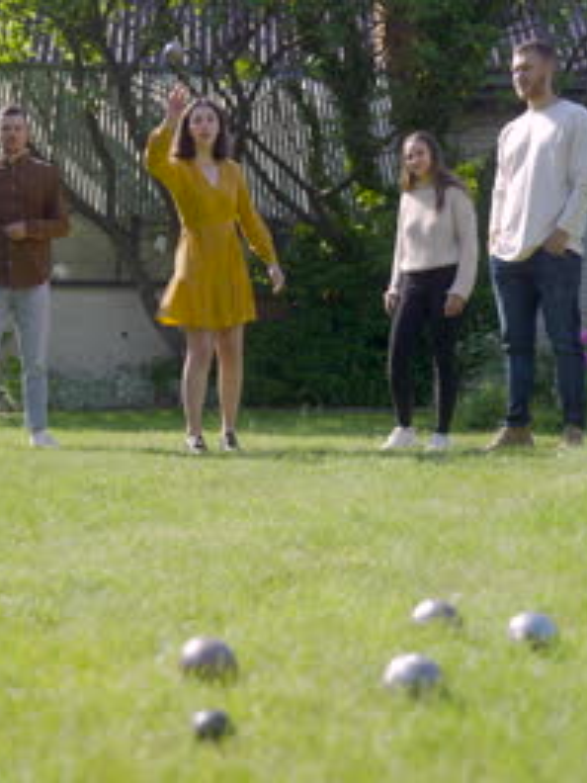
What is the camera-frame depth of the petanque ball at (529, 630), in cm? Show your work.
Opposite edges: (507, 628), (557, 628)
Actual size across the view ≈ 9.9 cm
Size in pixels = 557 - 507 = 50 px
Focal length ≈ 1250 px
Distance from the camera = focal length · actual size / size in pixels = 1250 · 9.9 / 50 = 247.5 cm
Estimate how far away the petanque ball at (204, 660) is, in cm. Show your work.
Opposite edges: (178, 661), (237, 661)
Actual size across the view ≈ 10.8 cm
Size in pixels = 237 - 178 = 59 px
Distance from the camera = focal length · actual size / size in pixels = 1250 · 10.8 / 59 = 228.8 cm
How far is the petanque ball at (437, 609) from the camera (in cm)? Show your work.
Opposite edges: (411, 613), (457, 609)
Actual size across the view ≈ 9.6 cm
Size in pixels = √((457 - 411)² + (613 - 609)²) = 46 px
Distance from the camera = focal length · actual size / size in pixels = 1250 · 9.6 / 46 = 260.9 cm
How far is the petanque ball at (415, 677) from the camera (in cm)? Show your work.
Opposite edges: (382, 674), (442, 674)
Actual size across the view ≈ 10.3 cm
Size in pixels = 442 - 382 = 60 px
Distance from the camera = focal length · actual size / size in pixels = 1250 · 10.3 / 60 = 214.6 cm
